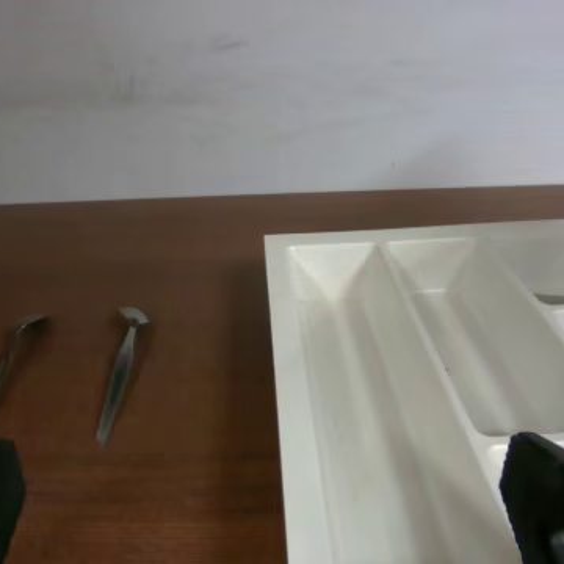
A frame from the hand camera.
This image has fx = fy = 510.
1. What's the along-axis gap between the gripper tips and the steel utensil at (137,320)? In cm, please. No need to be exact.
28 cm
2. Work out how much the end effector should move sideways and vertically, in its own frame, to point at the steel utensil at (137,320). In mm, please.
105 mm to the left, then 136 mm down
